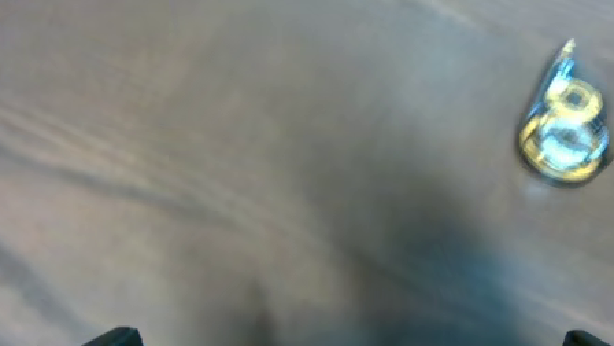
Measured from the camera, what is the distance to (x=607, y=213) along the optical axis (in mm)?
205

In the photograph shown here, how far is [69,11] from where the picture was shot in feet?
0.912

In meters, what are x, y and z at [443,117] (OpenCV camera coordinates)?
(0.074, -0.030, 0.236)

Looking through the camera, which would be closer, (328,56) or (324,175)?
(324,175)

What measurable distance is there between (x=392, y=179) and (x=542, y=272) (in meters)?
0.080

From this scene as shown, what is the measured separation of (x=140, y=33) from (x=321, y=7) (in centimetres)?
10.8

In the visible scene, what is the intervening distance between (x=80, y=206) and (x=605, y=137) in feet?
0.839

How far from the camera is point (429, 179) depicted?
216 millimetres

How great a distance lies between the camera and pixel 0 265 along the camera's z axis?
0.194 meters

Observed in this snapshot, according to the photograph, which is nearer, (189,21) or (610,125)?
(610,125)

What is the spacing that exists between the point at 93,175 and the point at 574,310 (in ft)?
0.743

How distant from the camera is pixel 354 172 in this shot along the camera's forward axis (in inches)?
8.58

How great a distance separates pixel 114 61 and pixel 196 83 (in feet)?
0.159

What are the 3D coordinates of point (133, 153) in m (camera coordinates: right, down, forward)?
(-0.083, -0.009, 0.224)

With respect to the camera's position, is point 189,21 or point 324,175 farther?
point 189,21

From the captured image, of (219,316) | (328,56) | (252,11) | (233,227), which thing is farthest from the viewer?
(252,11)

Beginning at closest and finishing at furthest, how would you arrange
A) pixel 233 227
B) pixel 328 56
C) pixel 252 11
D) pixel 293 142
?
pixel 233 227, pixel 293 142, pixel 328 56, pixel 252 11

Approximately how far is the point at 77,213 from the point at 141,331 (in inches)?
2.52

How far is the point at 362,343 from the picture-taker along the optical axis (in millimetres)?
175

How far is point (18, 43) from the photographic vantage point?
0.865 feet

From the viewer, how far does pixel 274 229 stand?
0.662ft

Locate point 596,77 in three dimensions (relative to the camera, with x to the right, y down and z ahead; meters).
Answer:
(0.173, -0.057, 0.252)

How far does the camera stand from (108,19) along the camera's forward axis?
274mm
